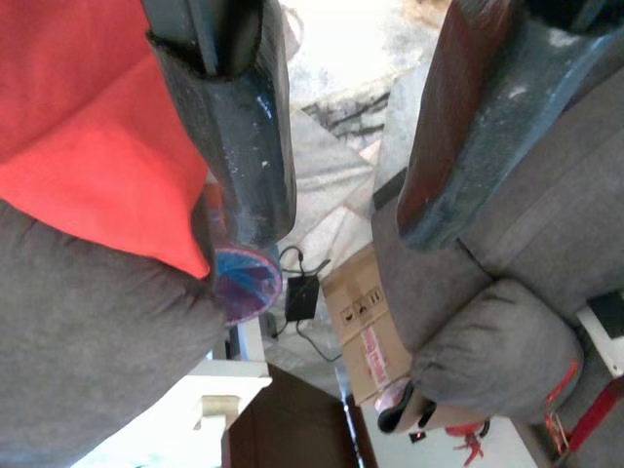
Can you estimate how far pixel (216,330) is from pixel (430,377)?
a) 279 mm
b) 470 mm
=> b) 470 mm
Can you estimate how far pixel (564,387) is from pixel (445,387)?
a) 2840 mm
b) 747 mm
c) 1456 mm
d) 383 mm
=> d) 383 mm
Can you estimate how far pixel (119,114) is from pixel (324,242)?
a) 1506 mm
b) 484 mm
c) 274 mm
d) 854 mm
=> d) 854 mm
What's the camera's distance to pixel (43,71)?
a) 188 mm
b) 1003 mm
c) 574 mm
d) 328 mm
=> d) 328 mm
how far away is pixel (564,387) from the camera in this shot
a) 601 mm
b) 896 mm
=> b) 896 mm
